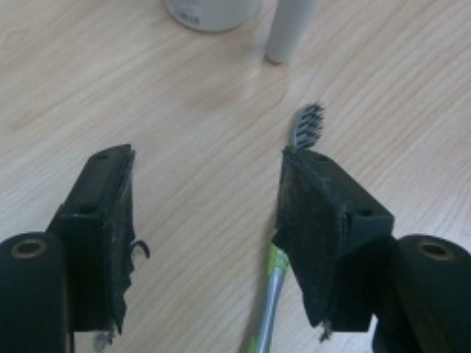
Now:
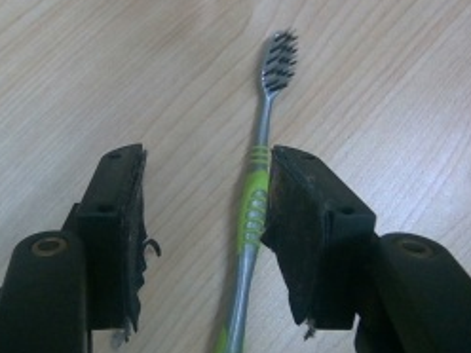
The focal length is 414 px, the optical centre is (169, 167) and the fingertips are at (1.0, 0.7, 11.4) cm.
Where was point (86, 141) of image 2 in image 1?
[148, 175]
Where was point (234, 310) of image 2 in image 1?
[263, 321]
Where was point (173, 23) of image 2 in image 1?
[225, 91]
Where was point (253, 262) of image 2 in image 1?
[281, 283]
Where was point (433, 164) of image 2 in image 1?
[432, 220]
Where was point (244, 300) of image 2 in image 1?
[271, 313]
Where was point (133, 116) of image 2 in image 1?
[188, 159]
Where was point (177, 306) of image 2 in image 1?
[212, 318]
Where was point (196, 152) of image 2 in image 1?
[237, 192]
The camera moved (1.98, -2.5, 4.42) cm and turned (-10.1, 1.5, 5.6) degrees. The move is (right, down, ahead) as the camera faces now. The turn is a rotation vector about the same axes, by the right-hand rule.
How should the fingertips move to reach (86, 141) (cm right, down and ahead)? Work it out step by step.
Match in image 1: (148, 175)
Lens distortion: small
Without the rotation = (148, 175) rotated by (10.1, -1.5, -5.6) degrees = (134, 104)
Shift in x = 134 - 86 = 48 px
Pixels from centre = 134 - 169 = -35 px
Depth = (focal length × move right - pixels from centre × move ahead) / shift = (414 × 1.98 - (-35) × 4.42) / 48 = (819.72 - (-154.7)) / 48 = 974.42 / 48 = 20.3 cm
Right of the camera = (x - centre x) × depth / focal length = (86 - 169) × 20.3 / 414 = -4.1 cm
Down from the camera = (y - centre y) × depth / focal length = (141 - 167) × 20.3 / 414 = -1.3 cm
Offset = (right, down, depth) - fingertips = (-4.1, -1.3, 20.3) - (1.0, 0.7, 11.4) = (-5.1, -2.0, 8.9) cm
Between the fingers? no
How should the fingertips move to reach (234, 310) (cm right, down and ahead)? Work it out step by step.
Match in image 1: (263, 321)
Lens distortion: small
Without the rotation = (263, 321) rotated by (10.1, -1.5, -5.6) degrees = (258, 233)
Shift in y = 233 - 310 = -77 px
Pixels from centre = 233 - 167 = 66 px
Depth = (focal length × move down - pixels from centre × move ahead) / shift = (414 × (-2.5) - 66 × 4.42) / (-77) = (-1035 - 291.72) / (-77) = -1326.72 / (-77) = 17.2 cm
Right of the camera = (x - centre x) × depth / focal length = (234 - 169) × 17.2 / 414 = 2.7 cm
Down from the camera = (y - centre y) × depth / focal length = (310 - 167) × 17.2 / 414 = 5.9 cm
Offset = (right, down, depth) - fingertips = (2.7, 5.9, 17.2) - (1.0, 0.7, 11.4) = (1.7, 5.2, 5.8) cm
Between the fingers? no
